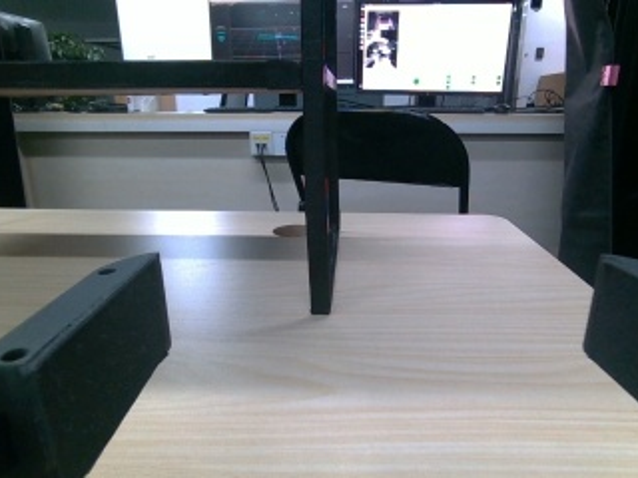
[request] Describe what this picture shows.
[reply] A light wooden table with a black frame standing on it, seen between two dark gripper fingers, with a black chair and a desk with monitors behind.
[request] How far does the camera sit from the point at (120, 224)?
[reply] Around 37.3 cm.
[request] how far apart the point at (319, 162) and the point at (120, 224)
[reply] Around 25.6 cm.
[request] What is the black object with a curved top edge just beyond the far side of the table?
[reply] A chair
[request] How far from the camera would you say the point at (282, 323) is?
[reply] Around 19.2 cm.
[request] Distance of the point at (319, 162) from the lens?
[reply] Around 18.1 cm.
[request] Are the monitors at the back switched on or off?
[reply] Switched on
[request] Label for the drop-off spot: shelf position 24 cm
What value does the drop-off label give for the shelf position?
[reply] 24 cm
